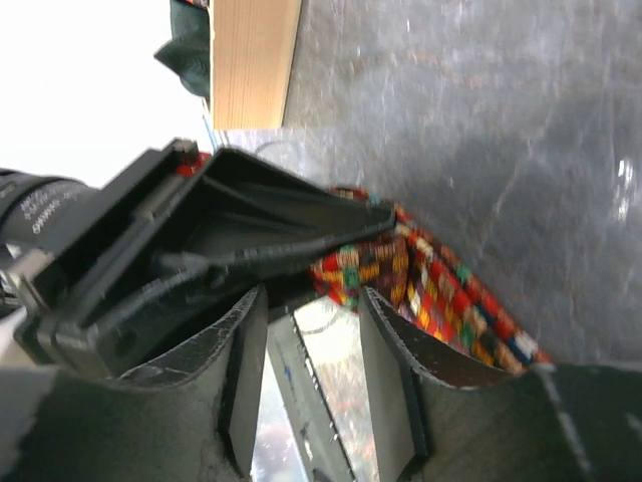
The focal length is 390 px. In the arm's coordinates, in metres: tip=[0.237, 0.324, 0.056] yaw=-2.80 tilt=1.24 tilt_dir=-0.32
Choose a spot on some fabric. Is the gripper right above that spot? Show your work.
Fabric: at (433, 290)
Going straight down, the gripper lands at: (314, 296)
Offset right in the image ≈ 0.025 m
Offset up in the image ≈ 0.006 m
Image right, in the arm's axes = (cos(yaw), sin(yaw)) = (cos(-2.80), sin(-2.80)) = (-0.942, -0.335)
Image up, in the arm's axes = (-sin(yaw), cos(yaw)) = (0.335, -0.942)
Move = offset right × image right + offset up × image up = 0.025 × (-0.942, -0.335) + 0.006 × (0.335, -0.942) = (-0.022, -0.014) m
Target = tip + move = (0.237, 0.324) + (-0.022, -0.014) = (0.215, 0.310) m
Length of the move = √((-0.022)² + (-0.014)²) = 0.026 m
Lined up (within 0.02 m)? 0.026 ≥ 0.02, so no
